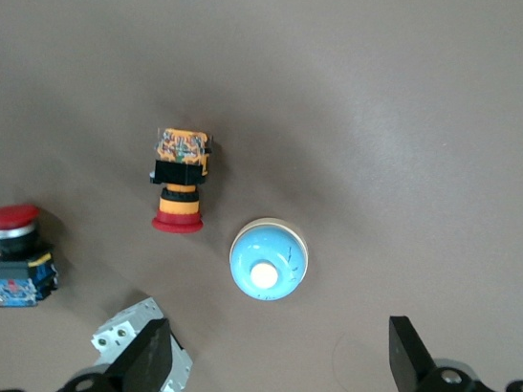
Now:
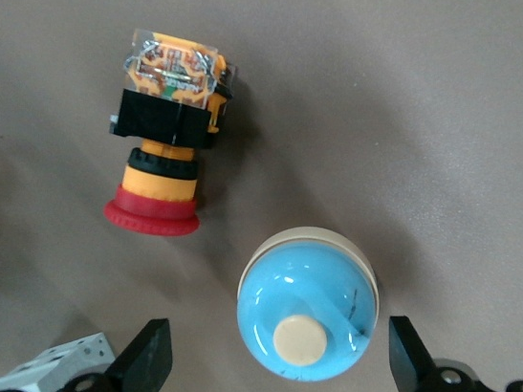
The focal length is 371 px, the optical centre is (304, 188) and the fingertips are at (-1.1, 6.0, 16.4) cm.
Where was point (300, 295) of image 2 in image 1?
[262, 253]
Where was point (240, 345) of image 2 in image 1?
[234, 288]
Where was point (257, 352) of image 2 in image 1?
[244, 287]
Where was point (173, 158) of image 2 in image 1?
[186, 191]
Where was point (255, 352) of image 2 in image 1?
[243, 288]
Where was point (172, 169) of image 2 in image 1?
[186, 197]
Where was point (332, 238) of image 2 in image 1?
[276, 222]
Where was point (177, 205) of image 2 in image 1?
[190, 216]
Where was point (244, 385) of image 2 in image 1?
[240, 314]
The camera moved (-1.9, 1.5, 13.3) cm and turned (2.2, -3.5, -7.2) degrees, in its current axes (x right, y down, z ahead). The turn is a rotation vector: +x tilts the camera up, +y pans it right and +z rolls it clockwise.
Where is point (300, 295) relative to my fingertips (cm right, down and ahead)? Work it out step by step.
Same point in image 1: (262, 253)
Lens distortion: small
Without the rotation = (262, 253) rotated by (-2.2, 3.5, 7.2) degrees = (276, 263)
Disparity in y = 263 - 295 = -32 px
Pixels from centre = 263 - 188 = 75 px
Depth = (focal length · move down - pixels from centre · move ahead) / disparity = (371 · 1.5 - 75 · 13.3) / (-32) = (556.5 - 997.5) / (-32) = -441 / (-32) = 13.8 cm
Right of the camera = (x - centre x) · depth / focal length = (300 - 304) · 13.8 / 371 = -0.1 cm
Down from the camera = (y - centre y) · depth / focal length = (295 - 188) · 13.8 / 371 = 4.0 cm
From the fingertips = (right, down, depth) - fingertips = (-0.1, 4.0, 13.8) - (-1.1, 6.0, 16.4) = (1.0, -2.0, -2.6) cm
Between the fingers? no
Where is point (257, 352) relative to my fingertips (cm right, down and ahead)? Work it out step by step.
Same point in image 1: (244, 287)
Lens distortion: small
Without the rotation = (244, 287) rotated by (-2.2, 3.5, 7.2) degrees = (254, 294)
Disparity in y = 294 - 352 = -58 px
Pixels from centre = 294 - 188 = 106 px
Depth = (focal length · move down - pixels from centre · move ahead) / disparity = (371 · 1.5 - 106 · 13.3) / (-58) = (556.5 - 1409.8) / (-58) = -853.3 / (-58) = 14.7 cm
Right of the camera = (x - centre x) · depth / focal length = (257 - 304) · 14.7 / 371 = -1.9 cm
Down from the camera = (y - centre y) · depth / focal length = (352 - 188) · 14.7 / 371 = 6.5 cm
From the fingertips = (right, down, depth) - fingertips = (-1.9, 6.5, 14.7) - (-1.1, 6.0, 16.4) = (-0.8, 0.5, -1.7) cm
Between the fingers? yes
